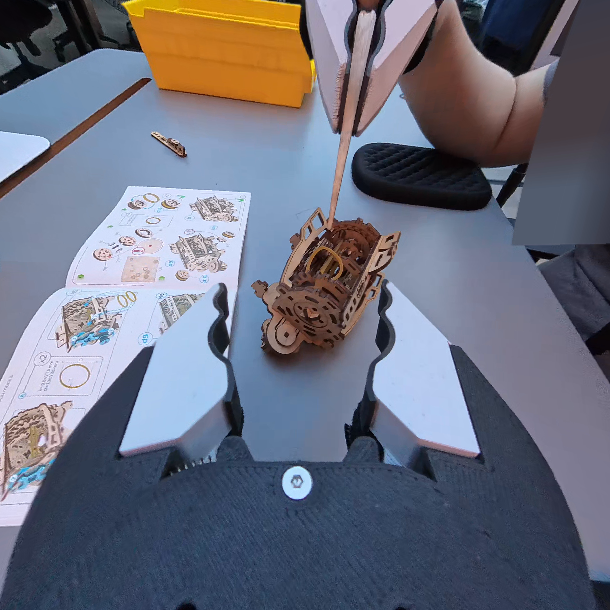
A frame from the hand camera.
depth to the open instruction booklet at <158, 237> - 25.0 centimetres.
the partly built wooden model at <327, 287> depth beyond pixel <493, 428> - 8.9 centimetres.
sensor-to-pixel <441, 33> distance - 24.3 centimetres.
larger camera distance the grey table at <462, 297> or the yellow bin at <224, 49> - The yellow bin.
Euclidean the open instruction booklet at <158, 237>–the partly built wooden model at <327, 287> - 19.3 centimetres.
